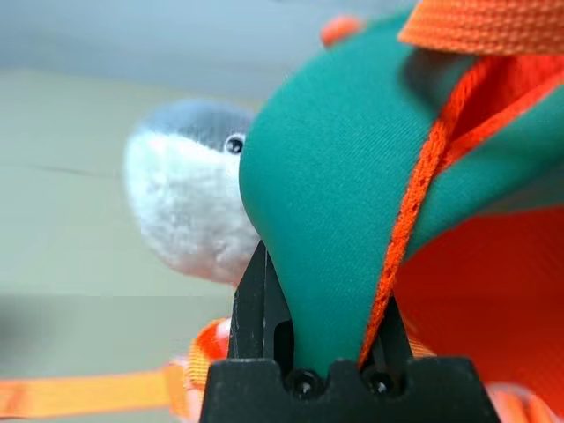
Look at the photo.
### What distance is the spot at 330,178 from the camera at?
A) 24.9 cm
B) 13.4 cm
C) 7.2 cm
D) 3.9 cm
C

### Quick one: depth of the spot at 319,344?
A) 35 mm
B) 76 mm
B

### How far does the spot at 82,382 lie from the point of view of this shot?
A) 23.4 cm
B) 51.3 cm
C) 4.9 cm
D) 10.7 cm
A

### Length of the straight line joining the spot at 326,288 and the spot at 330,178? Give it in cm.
2.3 cm.

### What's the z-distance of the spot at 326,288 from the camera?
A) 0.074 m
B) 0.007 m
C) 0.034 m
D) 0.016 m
A

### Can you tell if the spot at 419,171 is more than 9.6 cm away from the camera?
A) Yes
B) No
B

